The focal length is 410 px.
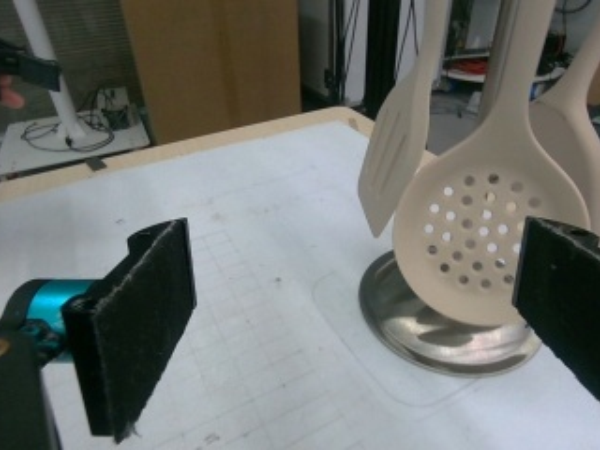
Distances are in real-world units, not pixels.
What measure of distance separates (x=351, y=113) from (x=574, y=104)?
0.54m

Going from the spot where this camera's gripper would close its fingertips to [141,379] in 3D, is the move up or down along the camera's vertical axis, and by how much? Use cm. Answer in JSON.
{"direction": "down", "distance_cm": 2.2}

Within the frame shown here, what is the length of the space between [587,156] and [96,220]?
46.0 cm

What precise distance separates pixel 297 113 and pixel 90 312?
2087mm

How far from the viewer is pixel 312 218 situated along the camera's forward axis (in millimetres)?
444

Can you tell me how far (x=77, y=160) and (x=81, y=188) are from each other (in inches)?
63.97

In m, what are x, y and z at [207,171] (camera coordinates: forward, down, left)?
(0.545, -0.071, 0.123)

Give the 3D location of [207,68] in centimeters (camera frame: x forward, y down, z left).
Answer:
(178.9, -68.6, 40.5)

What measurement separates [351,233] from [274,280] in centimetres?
10.1

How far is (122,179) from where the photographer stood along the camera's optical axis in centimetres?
54.0

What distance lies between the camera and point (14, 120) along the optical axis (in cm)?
229.2

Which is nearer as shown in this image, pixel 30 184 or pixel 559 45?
pixel 30 184

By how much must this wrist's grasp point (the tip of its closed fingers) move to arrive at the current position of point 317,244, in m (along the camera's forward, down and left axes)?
(0.294, 0.013, -0.006)

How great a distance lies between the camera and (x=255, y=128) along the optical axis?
0.70 meters

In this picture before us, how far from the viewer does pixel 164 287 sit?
0.09 m

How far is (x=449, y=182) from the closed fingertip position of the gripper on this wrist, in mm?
141

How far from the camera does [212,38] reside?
173.3 cm

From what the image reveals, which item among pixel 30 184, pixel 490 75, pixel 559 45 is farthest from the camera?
pixel 559 45

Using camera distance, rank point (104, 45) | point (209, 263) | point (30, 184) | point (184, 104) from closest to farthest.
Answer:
point (209, 263), point (30, 184), point (184, 104), point (104, 45)

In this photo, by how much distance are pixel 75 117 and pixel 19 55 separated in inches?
76.17

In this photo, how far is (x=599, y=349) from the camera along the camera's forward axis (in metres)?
0.07

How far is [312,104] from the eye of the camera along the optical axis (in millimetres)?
2390

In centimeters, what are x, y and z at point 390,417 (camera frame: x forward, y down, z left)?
(25.7, 12.2, -5.8)

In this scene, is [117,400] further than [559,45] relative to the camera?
No

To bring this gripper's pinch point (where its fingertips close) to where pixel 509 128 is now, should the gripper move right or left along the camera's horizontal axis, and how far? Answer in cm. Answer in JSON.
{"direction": "right", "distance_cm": 9.4}

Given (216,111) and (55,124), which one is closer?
(216,111)

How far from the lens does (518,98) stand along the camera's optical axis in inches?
7.64
